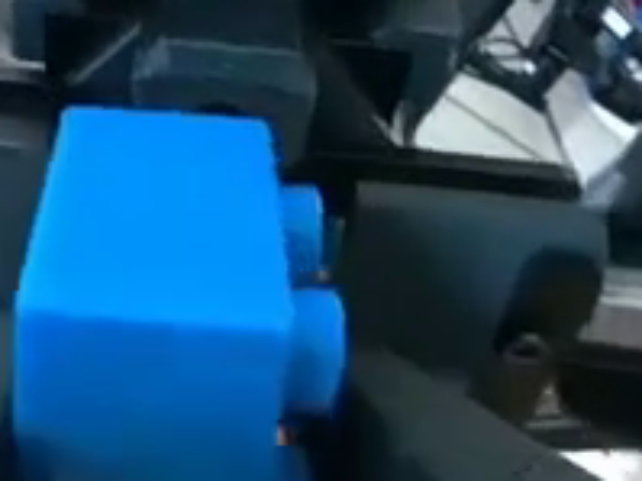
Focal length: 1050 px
camera-nearest of the blue block seen at (x=150, y=353) and the spot at (x=311, y=175): The blue block seen at (x=150, y=353).
camera-nearest of the spot at (x=240, y=414) and the spot at (x=475, y=192): The spot at (x=240, y=414).
camera-nearest of the spot at (x=140, y=156) and the spot at (x=569, y=385): The spot at (x=140, y=156).
camera-nearest of the spot at (x=624, y=382) and the spot at (x=146, y=434): The spot at (x=146, y=434).
dist the blue block seen at (x=150, y=353) to the spot at (x=240, y=414): 1 cm.
